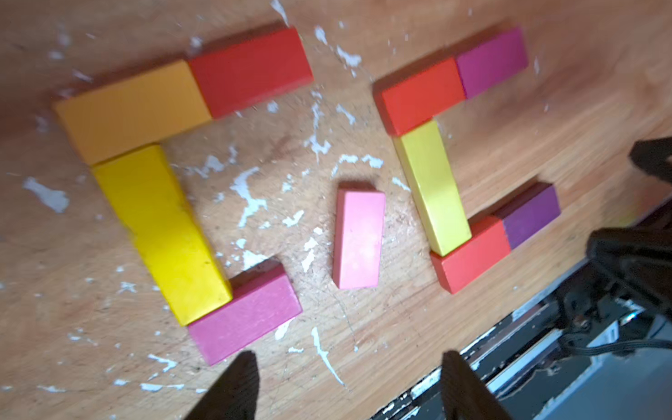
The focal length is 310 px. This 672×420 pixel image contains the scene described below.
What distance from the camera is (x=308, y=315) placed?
0.215m

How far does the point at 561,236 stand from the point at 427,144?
6.87 inches

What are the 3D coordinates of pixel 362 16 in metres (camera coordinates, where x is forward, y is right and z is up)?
(0.188, 0.017, 0.115)

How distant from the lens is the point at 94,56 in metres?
0.153

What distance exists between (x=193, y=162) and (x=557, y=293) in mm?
329

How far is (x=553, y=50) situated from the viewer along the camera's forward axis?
0.237 metres

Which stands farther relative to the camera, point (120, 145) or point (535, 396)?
point (535, 396)

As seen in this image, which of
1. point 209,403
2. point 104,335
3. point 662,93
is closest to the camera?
point 209,403

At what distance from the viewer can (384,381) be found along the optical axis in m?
0.243

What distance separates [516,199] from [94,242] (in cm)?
28.9

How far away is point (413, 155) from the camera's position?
0.661 feet

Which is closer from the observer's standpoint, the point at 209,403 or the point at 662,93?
the point at 209,403

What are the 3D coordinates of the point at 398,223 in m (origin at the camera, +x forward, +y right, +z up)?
(0.222, 0.046, -0.008)

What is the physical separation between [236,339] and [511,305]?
0.751 feet

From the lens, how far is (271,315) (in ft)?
0.628

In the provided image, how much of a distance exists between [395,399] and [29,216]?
262 mm

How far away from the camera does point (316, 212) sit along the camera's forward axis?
203 millimetres

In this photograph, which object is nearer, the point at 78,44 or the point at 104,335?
the point at 78,44

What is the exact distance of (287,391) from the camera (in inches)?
8.63

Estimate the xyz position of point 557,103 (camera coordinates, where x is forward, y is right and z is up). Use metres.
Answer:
(0.247, 0.187, 0.085)

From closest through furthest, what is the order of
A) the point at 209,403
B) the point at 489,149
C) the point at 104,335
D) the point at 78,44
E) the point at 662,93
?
the point at 209,403
the point at 78,44
the point at 104,335
the point at 489,149
the point at 662,93

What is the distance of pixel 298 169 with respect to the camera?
7.64 inches

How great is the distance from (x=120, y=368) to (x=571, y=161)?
14.29 inches
